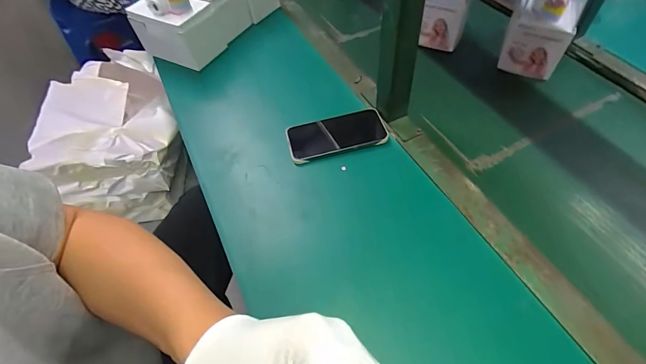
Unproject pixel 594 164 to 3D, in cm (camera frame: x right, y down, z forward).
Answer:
(41.6, -2.6, 49.5)

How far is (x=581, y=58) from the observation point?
658 millimetres

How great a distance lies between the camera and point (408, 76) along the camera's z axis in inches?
20.36

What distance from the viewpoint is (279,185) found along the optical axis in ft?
1.728

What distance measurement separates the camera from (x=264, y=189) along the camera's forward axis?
1.727 feet

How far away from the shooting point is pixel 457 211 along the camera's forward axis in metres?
0.465

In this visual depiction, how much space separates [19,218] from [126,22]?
1.470 metres

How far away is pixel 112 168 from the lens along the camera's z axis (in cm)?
118.6

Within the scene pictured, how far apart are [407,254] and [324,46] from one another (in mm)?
502

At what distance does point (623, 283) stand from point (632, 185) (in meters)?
0.150

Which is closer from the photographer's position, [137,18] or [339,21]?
[137,18]

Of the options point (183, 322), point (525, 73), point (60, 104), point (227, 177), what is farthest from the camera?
point (60, 104)

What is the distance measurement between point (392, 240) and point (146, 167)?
99.6cm

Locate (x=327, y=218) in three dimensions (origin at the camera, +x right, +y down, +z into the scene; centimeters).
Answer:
(0.9, 5.2, 49.7)

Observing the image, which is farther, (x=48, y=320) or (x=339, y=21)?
(x=339, y=21)

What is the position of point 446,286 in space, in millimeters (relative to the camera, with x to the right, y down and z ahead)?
(185, 154, 500)

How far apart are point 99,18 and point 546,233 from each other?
1762 millimetres

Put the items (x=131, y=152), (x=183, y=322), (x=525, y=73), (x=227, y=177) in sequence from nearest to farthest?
(x=183, y=322) → (x=227, y=177) → (x=525, y=73) → (x=131, y=152)

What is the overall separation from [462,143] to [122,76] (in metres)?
1.344

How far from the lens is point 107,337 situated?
0.368 metres

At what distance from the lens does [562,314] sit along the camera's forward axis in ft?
1.279

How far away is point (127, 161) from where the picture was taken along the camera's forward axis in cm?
116.8

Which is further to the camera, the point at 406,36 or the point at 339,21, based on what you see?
the point at 339,21
